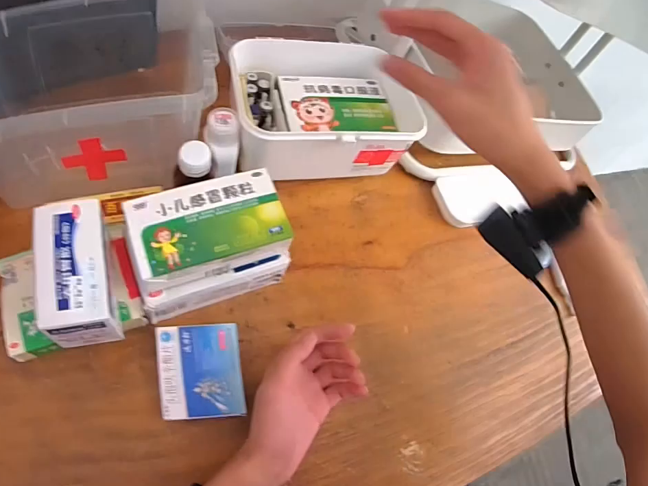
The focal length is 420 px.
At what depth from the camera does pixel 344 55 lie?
0.51m

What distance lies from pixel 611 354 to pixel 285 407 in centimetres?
27.5

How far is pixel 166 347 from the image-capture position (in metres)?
0.36

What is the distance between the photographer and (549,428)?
465 millimetres

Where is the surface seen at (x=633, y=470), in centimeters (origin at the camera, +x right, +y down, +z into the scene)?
(26.8, 19.7, 24.9)

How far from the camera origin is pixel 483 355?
1.572ft

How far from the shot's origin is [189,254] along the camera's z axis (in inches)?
13.32

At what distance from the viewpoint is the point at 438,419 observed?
1.410 ft

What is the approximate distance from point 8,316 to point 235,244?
0.23 m

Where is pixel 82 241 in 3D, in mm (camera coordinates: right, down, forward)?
(-190, -1, 293)

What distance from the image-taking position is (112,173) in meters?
0.40

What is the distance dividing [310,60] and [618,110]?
1.61 metres

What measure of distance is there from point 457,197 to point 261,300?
11.55 inches

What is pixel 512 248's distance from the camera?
1.056 ft

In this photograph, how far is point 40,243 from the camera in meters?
0.28

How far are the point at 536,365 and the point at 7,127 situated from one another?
0.71m

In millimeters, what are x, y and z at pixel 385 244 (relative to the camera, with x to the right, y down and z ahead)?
(74, 2, 504)
